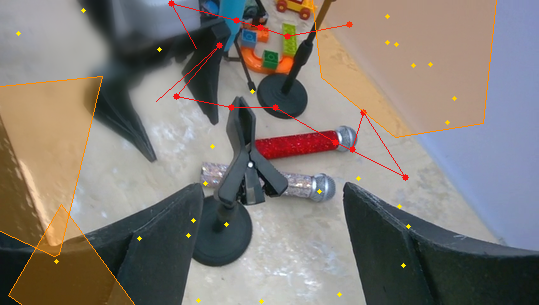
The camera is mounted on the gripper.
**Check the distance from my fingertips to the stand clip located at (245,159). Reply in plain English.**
The gap between the jaw tips and the stand clip located at (245,159) is about 0.059 m.

